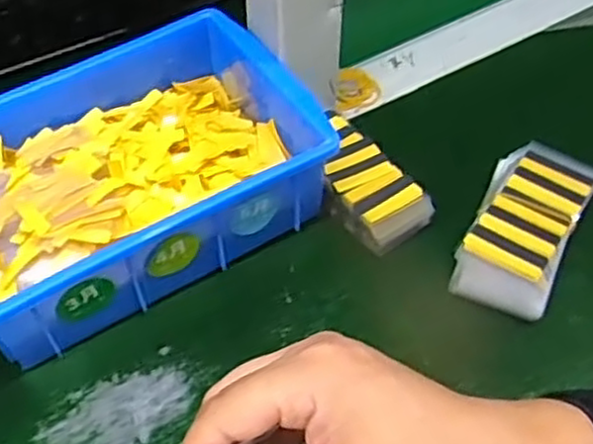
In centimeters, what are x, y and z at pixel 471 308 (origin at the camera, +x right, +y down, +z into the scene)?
(8.7, 4.3, 36.5)

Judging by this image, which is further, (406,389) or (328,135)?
(328,135)

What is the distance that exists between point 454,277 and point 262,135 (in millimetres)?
130

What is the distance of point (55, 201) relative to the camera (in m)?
0.368

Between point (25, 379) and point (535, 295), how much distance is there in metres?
0.254

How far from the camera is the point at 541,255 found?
14.41 inches

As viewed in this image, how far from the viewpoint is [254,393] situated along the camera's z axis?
24.0 cm

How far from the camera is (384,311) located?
0.370m

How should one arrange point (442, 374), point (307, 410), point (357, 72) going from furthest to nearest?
1. point (357, 72)
2. point (442, 374)
3. point (307, 410)

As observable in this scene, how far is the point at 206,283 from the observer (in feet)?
1.267

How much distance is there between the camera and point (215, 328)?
36.8 cm

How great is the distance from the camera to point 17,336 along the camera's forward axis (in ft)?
1.072

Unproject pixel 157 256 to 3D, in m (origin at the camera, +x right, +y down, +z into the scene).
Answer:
(-0.067, 0.017, 0.351)

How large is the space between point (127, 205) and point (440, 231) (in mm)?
166

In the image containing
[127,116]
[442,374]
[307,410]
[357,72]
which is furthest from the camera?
[357,72]

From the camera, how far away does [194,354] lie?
360 millimetres

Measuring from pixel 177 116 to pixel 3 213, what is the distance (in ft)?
0.353

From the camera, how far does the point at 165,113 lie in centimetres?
41.6

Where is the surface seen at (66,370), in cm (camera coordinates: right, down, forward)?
(-11.4, 7.4, 35.8)

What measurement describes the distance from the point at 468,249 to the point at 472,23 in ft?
0.716

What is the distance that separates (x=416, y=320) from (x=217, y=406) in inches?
5.99

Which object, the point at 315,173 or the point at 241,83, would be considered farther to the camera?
the point at 241,83

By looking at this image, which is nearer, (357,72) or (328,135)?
(328,135)
